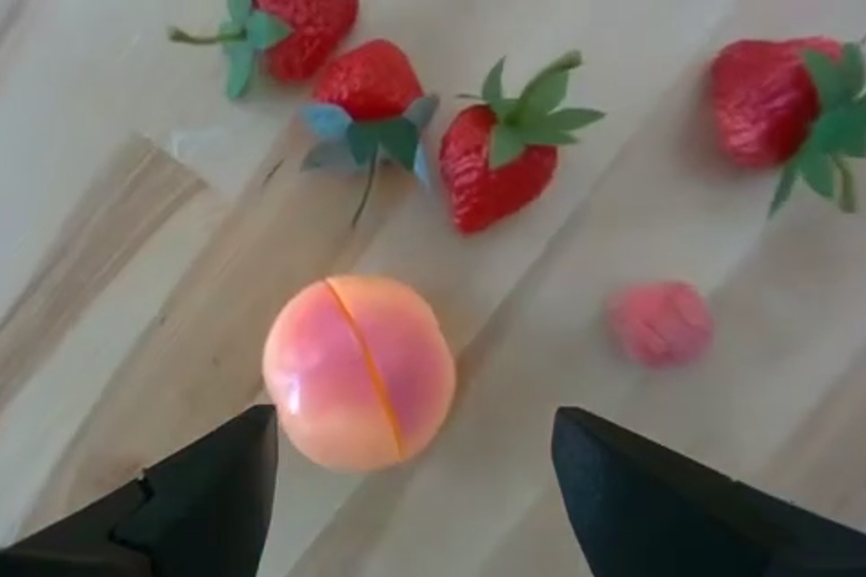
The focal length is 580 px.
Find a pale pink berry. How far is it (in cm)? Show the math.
Position in the image: (662, 324)
Endpoints: (657, 282), (663, 366)
Apparent size = sqrt((663 - 657)^2 + (366 - 282)^2) = 84 px
True size ≈ 2.5 cm
Distance = focal length * true size / apparent size = 580 * 2.5 / 84 = 17.3 cm
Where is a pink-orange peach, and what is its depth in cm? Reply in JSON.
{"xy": [360, 374], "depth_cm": 15.5}
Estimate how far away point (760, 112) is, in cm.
15.6
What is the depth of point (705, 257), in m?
0.18
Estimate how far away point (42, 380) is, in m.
0.21
